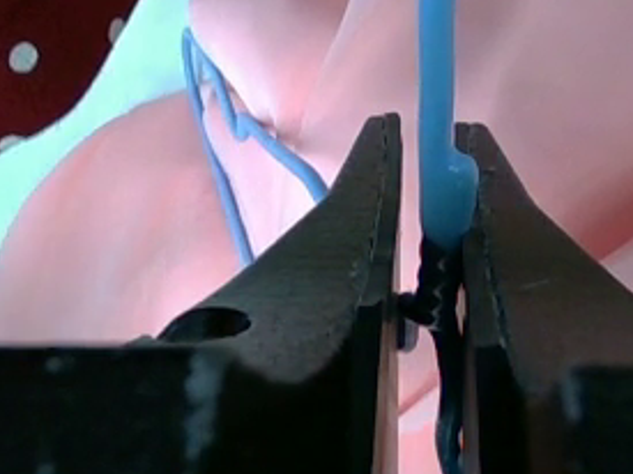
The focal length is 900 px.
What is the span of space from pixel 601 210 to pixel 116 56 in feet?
0.713

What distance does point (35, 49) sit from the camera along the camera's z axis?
0.308ft

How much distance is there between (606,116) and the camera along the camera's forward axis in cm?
22.8

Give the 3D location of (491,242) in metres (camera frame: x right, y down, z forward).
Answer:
(0.018, 0.000, 0.097)

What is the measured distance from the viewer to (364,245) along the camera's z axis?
9.9 cm

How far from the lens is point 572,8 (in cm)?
22.7

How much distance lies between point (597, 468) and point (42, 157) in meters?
0.365

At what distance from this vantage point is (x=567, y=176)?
231 millimetres

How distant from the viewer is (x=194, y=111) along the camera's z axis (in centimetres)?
32.7

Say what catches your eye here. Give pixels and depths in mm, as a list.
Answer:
- skirt (608, 44): 224 mm

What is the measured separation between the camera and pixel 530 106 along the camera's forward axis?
0.233 metres

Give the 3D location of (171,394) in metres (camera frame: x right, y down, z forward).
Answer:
(-0.006, 0.006, 0.038)

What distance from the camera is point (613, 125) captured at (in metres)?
0.228
